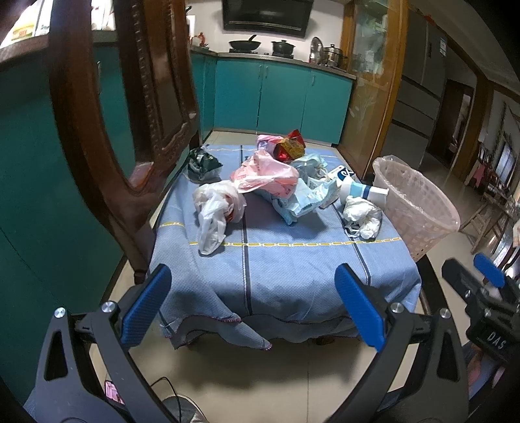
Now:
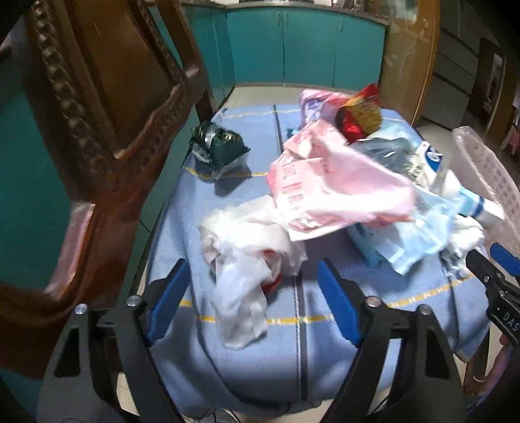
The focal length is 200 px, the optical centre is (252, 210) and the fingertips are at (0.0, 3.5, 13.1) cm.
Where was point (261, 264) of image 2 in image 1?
[224, 201]
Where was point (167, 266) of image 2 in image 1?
[173, 211]
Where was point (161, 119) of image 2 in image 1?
[177, 140]
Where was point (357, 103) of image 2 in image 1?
[286, 141]
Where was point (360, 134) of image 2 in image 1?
[287, 158]
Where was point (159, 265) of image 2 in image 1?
[168, 210]
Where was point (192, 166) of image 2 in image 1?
[186, 174]
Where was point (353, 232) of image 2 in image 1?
[276, 205]
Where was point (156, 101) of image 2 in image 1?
[175, 129]
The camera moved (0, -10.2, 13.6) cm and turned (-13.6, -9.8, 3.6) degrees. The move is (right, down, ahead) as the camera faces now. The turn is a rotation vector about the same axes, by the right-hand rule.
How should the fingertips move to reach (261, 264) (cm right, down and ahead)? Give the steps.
Match in image 1: (224, 201)
Lens distortion: small
Corrected for the turn = (224, 201) rotated by (13.6, 9.8, -3.6) degrees = (256, 153)
Shift in y = 153 − 264 = -111 px
Pixels from centre = 153 − 210 = -57 px
Depth = (focal length × move down − pixels from centre × move ahead) ÷ shift = (200 × (-10.2) − (-57) × 13.6) ÷ (-111) = (-2040 − (-775.2)) ÷ (-111) = -1264.8 ÷ (-111) = 11.4 cm
Right of the camera = (x − centre x) × depth ÷ focal length = (261 − 252) × 11.4 ÷ 200 = 0.5 cm
Down from the camera = (y − centre y) × depth ÷ focal length = (264 − 210) × 11.4 ÷ 200 = 3.1 cm
Offset = (right, down, depth) − fingertips = (0.5, 3.1, 11.4) − (0.0, 3.5, 13.1) = (0.5, -0.4, -1.7) cm
Between the fingers? yes
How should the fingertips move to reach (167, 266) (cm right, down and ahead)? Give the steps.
Match in image 1: (173, 211)
Lens distortion: small
Corrected for the turn = (173, 211) rotated by (13.6, 9.8, -3.6) degrees = (208, 168)
Shift in y = 168 − 266 = -98 px
Pixels from centre = 168 − 210 = -42 px
Depth = (focal length × move down − pixels from centre × move ahead) ÷ shift = (200 × (-10.2) − (-42) × 13.6) ÷ (-98) = (-2040 − (-571.2)) ÷ (-98) = -1468.8 ÷ (-98) = 15.0 cm
Right of the camera ≈ -6.9 cm
Down from the camera ≈ 4.6 cm
Offset = (right, down, depth) − fingertips = (-6.9, 4.6, 15.0) − (0.0, 3.5, 13.1) = (-6.9, 1.1, 1.9) cm
Between the fingers? no
